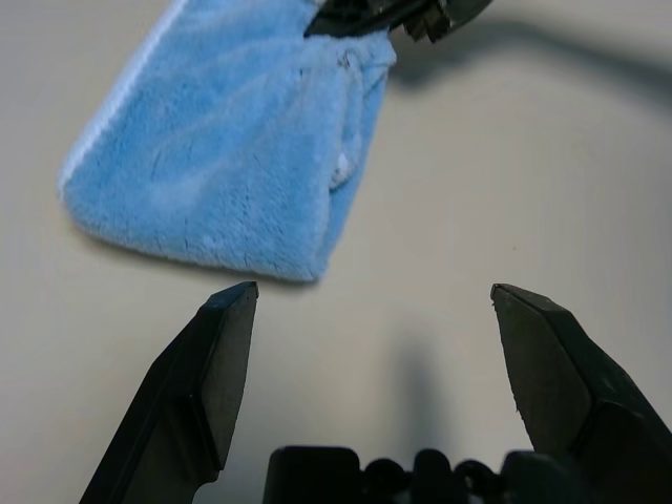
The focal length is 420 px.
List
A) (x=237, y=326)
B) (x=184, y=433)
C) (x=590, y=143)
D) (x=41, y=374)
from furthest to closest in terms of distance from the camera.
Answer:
1. (x=590, y=143)
2. (x=41, y=374)
3. (x=237, y=326)
4. (x=184, y=433)

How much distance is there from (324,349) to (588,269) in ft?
0.42

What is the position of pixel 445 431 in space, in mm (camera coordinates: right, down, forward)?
(40, 64, 149)

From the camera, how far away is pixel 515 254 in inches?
7.58

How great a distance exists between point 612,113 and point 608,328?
6.08 inches

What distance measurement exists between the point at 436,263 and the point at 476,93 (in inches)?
5.23

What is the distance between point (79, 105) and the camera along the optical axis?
230 mm

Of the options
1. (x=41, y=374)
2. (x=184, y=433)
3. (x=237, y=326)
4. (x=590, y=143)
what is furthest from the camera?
(x=590, y=143)

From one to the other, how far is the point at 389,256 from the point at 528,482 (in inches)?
5.17

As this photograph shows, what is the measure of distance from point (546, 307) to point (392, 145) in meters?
0.15

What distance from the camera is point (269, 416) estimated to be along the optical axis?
5.89 inches

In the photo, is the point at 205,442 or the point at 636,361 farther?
the point at 636,361

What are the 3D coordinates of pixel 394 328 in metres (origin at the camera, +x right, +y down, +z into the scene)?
(0.024, 0.030, 0.169)

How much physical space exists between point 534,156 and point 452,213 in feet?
0.23

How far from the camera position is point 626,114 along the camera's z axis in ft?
0.84

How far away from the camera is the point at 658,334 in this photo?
0.17m

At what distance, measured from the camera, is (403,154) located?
8.82 inches

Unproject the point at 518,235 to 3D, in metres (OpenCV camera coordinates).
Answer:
(0.088, -0.009, 0.199)

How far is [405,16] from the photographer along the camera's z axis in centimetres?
23.8

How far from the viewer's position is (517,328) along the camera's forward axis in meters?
0.10

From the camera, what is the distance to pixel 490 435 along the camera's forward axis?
0.15 meters

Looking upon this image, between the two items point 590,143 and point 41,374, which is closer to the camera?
point 41,374

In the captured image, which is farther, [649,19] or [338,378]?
[649,19]
